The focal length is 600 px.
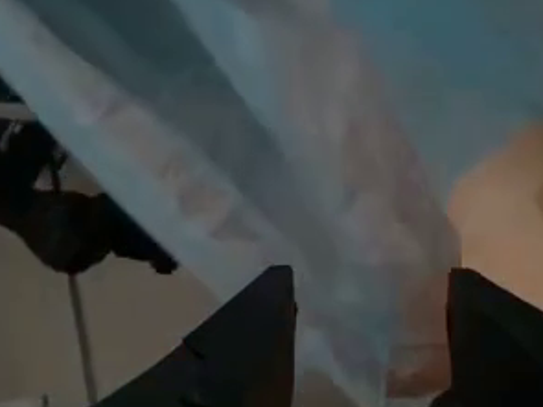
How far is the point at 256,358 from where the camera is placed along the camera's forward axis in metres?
0.073

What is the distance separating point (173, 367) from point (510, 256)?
389mm

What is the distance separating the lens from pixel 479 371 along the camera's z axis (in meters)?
0.086

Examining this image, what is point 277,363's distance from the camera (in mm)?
84

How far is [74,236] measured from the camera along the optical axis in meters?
0.603

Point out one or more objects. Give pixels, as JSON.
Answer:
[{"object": "blue bag", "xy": [323, 102]}]

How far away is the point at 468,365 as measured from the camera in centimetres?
9.1

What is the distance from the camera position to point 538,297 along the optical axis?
39.5cm

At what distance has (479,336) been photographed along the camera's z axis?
0.281 ft

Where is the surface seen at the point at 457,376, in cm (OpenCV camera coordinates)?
(3.0, 2.8, 9.6)

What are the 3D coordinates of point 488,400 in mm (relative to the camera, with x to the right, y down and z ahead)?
(31, 28, 83)

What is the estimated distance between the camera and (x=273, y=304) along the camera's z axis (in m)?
0.089
